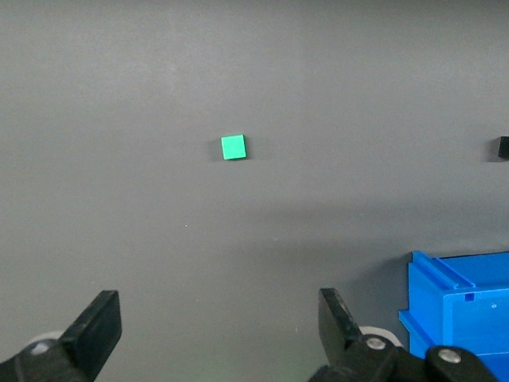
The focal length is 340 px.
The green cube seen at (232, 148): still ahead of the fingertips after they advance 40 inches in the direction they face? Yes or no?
no
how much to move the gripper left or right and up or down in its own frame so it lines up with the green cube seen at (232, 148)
left: 0.2 inches, up: 3.3 inches
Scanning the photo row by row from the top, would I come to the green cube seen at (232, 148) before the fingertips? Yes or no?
yes
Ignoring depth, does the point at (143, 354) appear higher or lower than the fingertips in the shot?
lower
